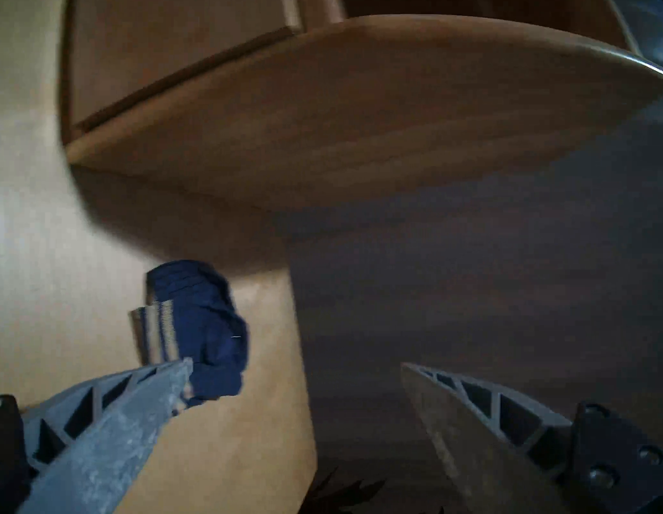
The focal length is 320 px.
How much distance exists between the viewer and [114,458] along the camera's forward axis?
0.197 ft

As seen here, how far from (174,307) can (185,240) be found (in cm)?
7.3

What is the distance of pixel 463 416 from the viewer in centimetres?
7.5

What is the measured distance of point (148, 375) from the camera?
0.269 ft

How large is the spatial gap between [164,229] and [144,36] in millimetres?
147

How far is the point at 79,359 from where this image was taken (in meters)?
0.153

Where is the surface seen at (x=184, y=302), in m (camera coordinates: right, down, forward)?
(-0.116, 0.035, 0.235)

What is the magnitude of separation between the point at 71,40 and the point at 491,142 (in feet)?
1.071

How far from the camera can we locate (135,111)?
0.486ft

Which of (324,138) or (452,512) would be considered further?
(452,512)

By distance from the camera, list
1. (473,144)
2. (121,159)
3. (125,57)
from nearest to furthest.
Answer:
(125,57)
(121,159)
(473,144)

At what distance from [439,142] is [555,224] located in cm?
85.6

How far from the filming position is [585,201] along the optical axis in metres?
0.878

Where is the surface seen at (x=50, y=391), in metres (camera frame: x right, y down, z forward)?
(-0.148, 0.071, 0.131)

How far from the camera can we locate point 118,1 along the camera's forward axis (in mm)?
146

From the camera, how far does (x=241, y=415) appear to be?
0.307 meters

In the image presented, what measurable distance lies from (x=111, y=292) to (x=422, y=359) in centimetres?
94.5

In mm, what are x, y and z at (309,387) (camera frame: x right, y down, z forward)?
(-68, 449, 1042)

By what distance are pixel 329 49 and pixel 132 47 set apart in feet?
0.361

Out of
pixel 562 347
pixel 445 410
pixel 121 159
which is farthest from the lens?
pixel 562 347

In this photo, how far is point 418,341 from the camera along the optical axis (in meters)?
0.972

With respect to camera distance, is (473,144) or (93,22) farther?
(473,144)

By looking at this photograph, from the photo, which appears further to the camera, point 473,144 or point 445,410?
point 473,144
